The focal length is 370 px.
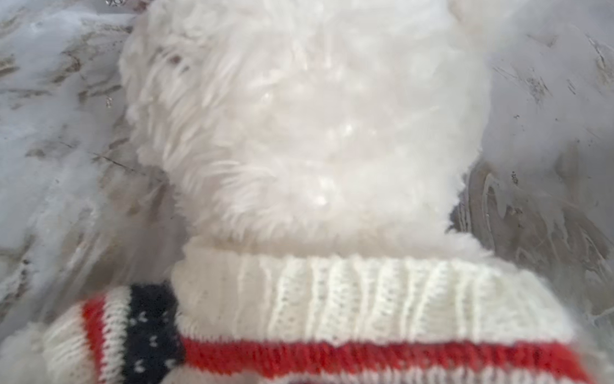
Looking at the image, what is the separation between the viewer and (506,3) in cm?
11.8

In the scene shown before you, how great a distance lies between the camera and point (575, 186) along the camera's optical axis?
311mm

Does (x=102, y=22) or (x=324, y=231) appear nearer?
(x=324, y=231)

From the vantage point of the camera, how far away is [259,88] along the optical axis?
0.09m

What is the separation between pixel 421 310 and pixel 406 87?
0.06m

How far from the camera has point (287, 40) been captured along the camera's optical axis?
0.308 ft

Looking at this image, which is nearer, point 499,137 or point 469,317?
point 469,317

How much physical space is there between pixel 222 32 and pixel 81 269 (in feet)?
0.34

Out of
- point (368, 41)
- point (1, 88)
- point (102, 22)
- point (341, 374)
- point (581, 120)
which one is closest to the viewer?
point (341, 374)

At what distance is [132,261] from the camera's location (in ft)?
0.47

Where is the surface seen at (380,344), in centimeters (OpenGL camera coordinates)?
(1.4, -2.9, -7.7)

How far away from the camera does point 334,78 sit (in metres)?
0.10

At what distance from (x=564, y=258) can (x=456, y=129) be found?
0.684ft

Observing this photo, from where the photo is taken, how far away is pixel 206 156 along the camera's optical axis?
0.300ft

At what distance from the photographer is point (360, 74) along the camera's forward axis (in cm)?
10.0

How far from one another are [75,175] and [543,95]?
1.199 ft

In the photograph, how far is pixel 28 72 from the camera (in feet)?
0.51

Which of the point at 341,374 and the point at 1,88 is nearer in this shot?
the point at 341,374

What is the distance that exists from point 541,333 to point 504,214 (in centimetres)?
20.4

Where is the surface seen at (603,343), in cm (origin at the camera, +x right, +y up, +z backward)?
(18.4, -8.9, -25.3)

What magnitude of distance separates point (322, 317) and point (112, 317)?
0.06m

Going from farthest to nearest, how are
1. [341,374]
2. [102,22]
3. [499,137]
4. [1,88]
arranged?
[499,137] > [102,22] > [1,88] > [341,374]

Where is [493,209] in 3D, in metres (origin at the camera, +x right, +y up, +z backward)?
(0.119, -0.012, -0.257)
